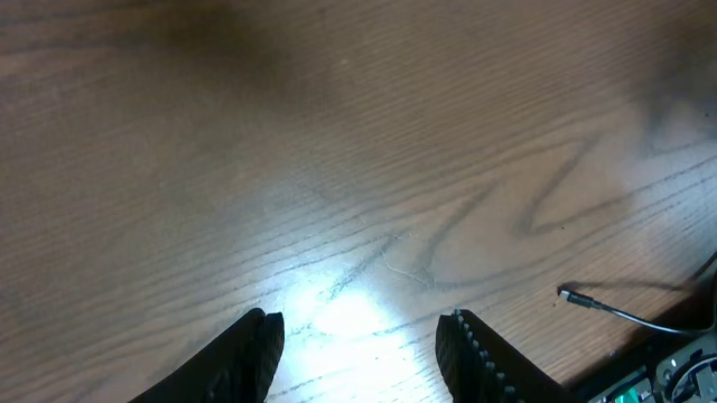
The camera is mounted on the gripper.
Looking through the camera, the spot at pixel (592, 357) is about 332 millimeters away.
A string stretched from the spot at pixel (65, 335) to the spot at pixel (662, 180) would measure 483 millimeters.
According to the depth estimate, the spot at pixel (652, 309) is 343 millimeters from the camera.
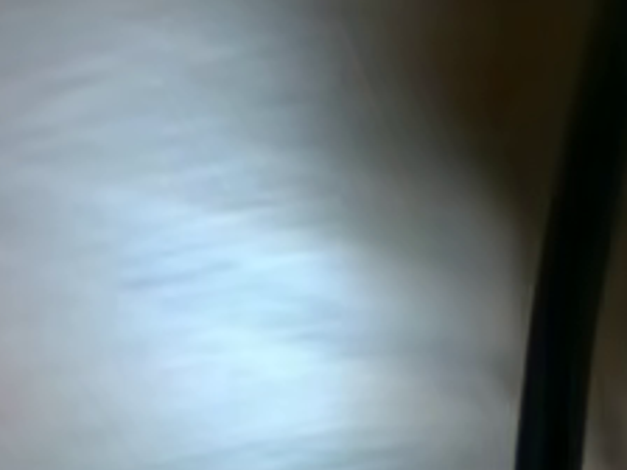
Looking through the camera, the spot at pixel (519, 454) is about 111 millimeters away.
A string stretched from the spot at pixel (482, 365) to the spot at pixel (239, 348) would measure 29 millimeters.
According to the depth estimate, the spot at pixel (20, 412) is 118 millimeters from the camera.
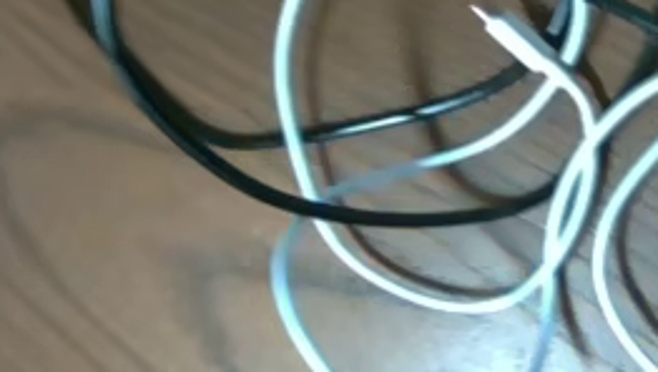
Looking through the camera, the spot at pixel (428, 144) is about 238 millimeters away.
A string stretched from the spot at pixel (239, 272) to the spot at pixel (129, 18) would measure 97 millimeters.
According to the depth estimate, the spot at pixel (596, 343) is 210 millimeters from the camera.
